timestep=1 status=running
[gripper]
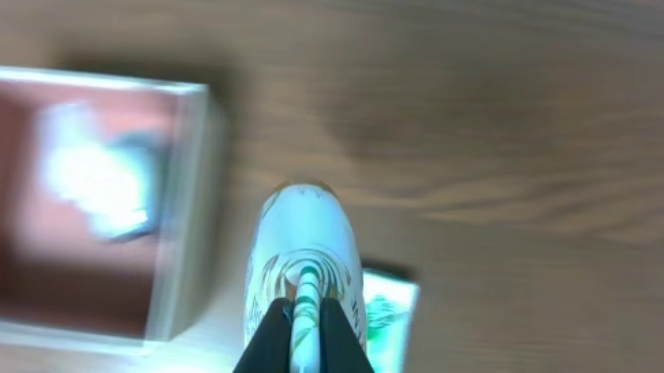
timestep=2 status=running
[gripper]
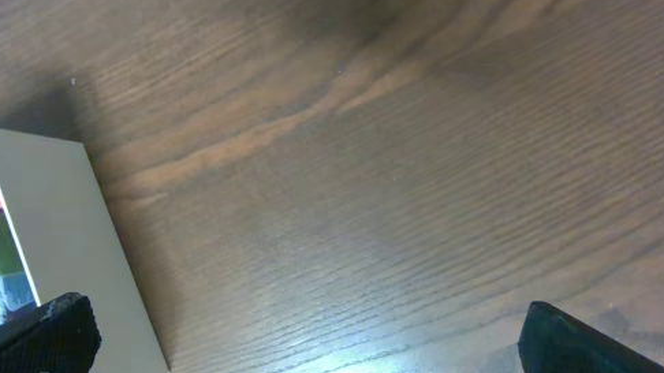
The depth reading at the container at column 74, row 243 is 0.277 m.
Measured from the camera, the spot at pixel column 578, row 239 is 0.284 m away.
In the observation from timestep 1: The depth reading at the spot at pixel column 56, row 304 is 0.389 m.
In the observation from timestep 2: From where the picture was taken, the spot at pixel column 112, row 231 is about 0.322 m away.
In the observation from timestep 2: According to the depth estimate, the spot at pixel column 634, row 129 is 0.282 m from the camera.
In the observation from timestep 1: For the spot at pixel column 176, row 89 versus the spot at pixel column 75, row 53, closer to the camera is the spot at pixel column 176, row 89.
